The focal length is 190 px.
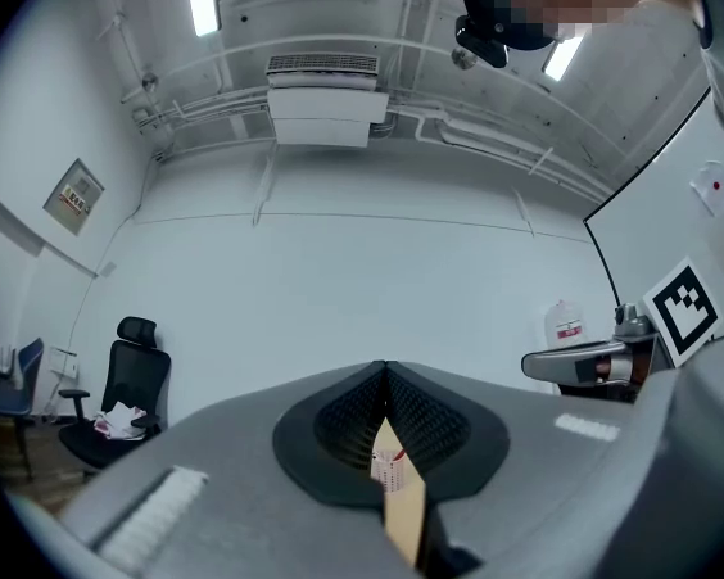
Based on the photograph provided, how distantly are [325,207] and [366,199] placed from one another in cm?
33.3

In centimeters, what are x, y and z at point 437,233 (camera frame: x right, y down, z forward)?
(57.4, -43.2, 137.1)

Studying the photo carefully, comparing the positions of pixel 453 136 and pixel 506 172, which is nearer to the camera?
pixel 453 136

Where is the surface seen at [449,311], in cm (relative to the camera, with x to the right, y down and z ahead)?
(56.4, 14.8, 117.2)

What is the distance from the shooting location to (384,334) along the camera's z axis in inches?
43.72

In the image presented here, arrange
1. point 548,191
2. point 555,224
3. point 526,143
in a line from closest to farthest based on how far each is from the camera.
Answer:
point 526,143 → point 555,224 → point 548,191

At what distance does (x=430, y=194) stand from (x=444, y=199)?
0.136 metres

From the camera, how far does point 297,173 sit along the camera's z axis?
1.512 meters

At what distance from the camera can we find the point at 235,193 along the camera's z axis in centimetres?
139.6

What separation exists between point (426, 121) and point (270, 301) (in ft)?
6.536

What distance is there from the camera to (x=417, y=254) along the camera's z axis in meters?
1.296

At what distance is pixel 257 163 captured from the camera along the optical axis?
152.5 centimetres

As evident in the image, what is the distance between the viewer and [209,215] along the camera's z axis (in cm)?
131.8

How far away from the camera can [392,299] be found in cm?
118.1

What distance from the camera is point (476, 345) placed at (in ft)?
3.616

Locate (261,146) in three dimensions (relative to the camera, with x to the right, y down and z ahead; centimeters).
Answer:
(-106.6, -142.3, 157.3)

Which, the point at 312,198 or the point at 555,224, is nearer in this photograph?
the point at 312,198

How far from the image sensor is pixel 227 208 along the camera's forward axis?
1.345 m

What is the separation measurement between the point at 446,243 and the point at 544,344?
1.135 m

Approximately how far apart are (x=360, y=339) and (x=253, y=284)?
2.459 feet

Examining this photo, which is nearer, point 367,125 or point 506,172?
point 367,125

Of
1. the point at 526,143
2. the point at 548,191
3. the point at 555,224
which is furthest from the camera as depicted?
the point at 548,191

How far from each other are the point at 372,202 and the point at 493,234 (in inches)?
42.68
